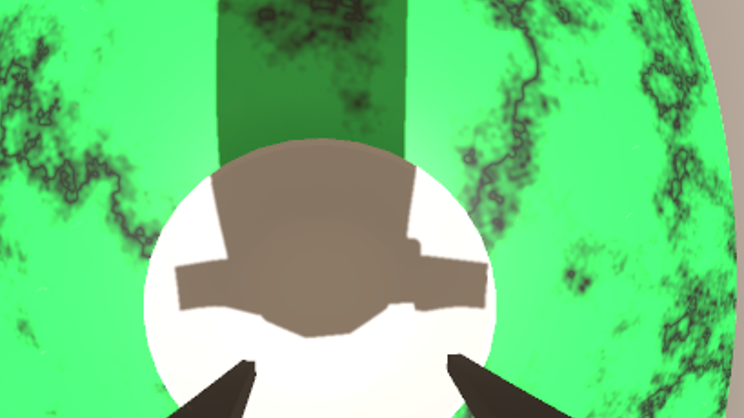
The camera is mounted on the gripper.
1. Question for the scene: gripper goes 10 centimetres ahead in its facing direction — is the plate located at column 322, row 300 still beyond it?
no
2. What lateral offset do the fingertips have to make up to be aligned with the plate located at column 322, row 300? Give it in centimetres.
Approximately 1.2 centimetres to the left.
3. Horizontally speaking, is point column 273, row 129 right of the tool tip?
no
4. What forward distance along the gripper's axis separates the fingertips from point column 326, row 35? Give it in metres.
Looks like 0.064 metres.
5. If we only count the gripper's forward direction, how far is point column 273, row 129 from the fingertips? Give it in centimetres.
Point column 273, row 129: 6.3 centimetres.
